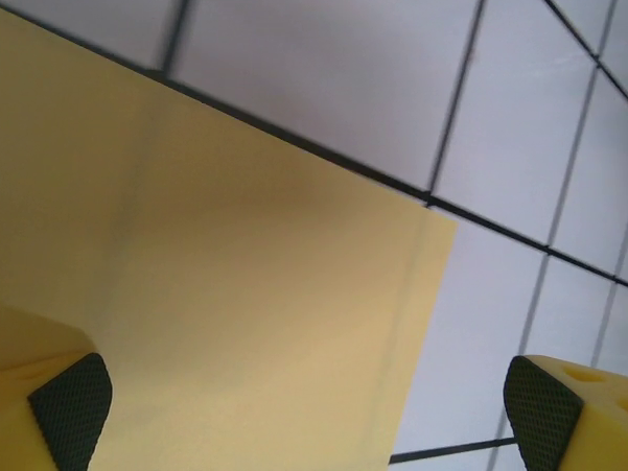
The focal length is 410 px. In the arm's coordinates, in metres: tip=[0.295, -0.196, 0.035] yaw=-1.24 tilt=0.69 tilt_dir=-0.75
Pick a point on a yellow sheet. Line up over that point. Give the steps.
Yellow sheet: at (252, 285)
Spot straight below the gripper: (249, 334)
Offset right in the picture ≈ 0.000 m
Offset up in the picture ≈ 0.014 m
Picture right, in the arm's axes = (cos(yaw), sin(yaw)) = (cos(-1.24), sin(-1.24)) = (0.325, -0.946)
Picture up, in the arm's axes = (-sin(yaw), cos(yaw)) = (0.946, 0.325)
Move = offset right * picture right + offset up * picture up = 0.000 * (0.325, -0.946) + 0.014 * (0.946, 0.325) = (0.013, 0.005) m
Target = tip + move = (0.295, -0.196) + (0.013, 0.005) = (0.308, -0.191) m
Distance to move = sqrt(0.013^2 + 0.005^2) = 0.014 m
Already lined up (within 0.02 m)? 0.014 < 0.02, so yes
